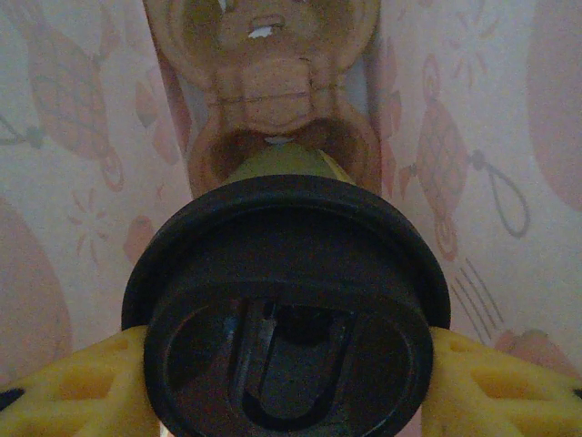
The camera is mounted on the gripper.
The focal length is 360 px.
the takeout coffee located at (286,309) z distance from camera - 3.0 inches.
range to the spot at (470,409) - 2.7 inches.
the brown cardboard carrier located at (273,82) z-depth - 7.2 inches.
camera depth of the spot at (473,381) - 2.7 inches.
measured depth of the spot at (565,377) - 2.7 inches.
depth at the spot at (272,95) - 7.3 inches.
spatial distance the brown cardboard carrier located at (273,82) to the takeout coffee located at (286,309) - 5.5 inches.
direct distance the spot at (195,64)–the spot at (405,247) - 5.6 inches.
